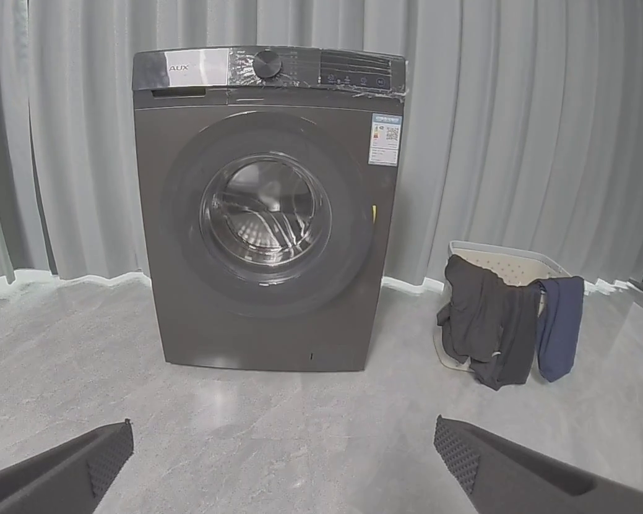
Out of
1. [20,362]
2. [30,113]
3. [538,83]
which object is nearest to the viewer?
[20,362]

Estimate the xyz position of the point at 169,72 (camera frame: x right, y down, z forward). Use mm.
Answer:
(-302, -388, 563)

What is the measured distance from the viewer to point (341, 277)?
744 millimetres

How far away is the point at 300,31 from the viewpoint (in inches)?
40.34

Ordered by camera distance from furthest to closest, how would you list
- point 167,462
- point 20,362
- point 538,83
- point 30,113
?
point 538,83, point 30,113, point 20,362, point 167,462

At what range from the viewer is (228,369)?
88.7 cm

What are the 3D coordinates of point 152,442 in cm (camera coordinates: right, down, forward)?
(-38.3, 43.8, 61.8)

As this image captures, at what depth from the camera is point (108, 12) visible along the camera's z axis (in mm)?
884

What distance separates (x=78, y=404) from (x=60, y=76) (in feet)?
4.051

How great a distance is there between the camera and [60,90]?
37.31 inches

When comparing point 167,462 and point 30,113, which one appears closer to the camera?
point 167,462

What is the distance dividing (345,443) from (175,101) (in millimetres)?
861

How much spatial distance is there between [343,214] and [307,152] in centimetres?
15.7

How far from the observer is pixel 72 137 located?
39.85 inches

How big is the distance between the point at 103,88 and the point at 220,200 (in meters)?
0.876

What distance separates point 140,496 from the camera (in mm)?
491

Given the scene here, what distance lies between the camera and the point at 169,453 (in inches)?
23.82

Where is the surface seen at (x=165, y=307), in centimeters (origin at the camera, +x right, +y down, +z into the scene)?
(-40.6, 13.3, 77.6)

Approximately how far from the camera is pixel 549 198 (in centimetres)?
147.9

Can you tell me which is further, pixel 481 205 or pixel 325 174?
pixel 481 205

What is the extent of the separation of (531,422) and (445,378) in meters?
0.284

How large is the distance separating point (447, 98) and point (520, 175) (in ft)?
1.848

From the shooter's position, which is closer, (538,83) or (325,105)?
(325,105)
